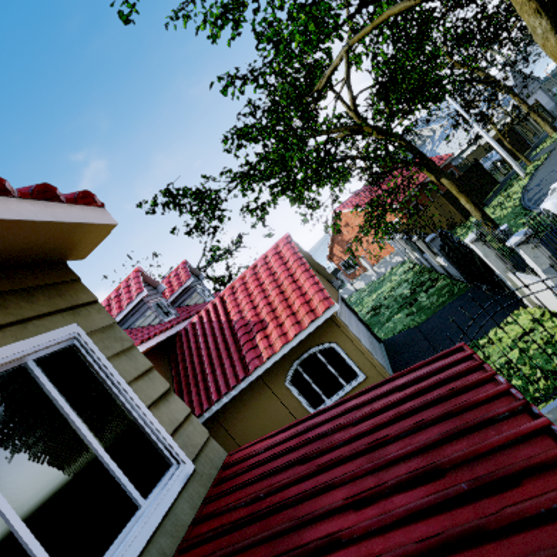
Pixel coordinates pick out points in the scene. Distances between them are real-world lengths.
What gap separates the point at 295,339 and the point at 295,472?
10.5 metres

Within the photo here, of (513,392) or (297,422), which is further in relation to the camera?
(297,422)

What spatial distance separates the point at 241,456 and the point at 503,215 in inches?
1018

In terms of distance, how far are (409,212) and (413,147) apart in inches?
704

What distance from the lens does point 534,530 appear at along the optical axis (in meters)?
1.56

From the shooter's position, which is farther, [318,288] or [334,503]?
[318,288]

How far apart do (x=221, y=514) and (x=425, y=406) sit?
1.40m

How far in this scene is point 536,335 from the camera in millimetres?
11392

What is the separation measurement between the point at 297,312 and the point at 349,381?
99.6 inches

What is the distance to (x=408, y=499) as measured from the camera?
2.04 meters

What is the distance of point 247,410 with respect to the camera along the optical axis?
46.9 ft

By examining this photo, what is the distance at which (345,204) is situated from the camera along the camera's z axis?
140 ft

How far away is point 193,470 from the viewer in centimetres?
329

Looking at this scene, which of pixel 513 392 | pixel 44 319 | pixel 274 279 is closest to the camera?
pixel 513 392

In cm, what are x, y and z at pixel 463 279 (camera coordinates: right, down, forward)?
(723, 6, 1894)

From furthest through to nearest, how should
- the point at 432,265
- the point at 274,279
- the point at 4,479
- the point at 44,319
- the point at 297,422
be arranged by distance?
the point at 432,265, the point at 274,279, the point at 297,422, the point at 44,319, the point at 4,479

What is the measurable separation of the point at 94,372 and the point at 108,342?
358 mm

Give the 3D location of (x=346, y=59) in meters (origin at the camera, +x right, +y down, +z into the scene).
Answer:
(1.88, -6.22, 13.17)

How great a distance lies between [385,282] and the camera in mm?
34403

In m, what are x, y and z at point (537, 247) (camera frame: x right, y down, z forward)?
(5.00, -0.61, 9.48)

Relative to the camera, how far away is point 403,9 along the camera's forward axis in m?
11.3

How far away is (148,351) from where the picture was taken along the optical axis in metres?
15.9
